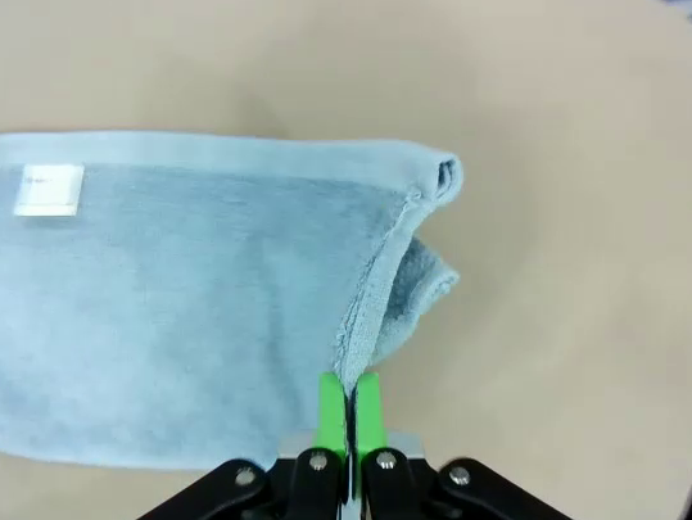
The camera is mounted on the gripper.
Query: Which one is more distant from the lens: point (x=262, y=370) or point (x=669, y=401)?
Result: point (x=669, y=401)
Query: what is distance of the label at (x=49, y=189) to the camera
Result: 0.217 m
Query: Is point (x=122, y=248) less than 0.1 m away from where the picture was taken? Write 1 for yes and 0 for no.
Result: 0
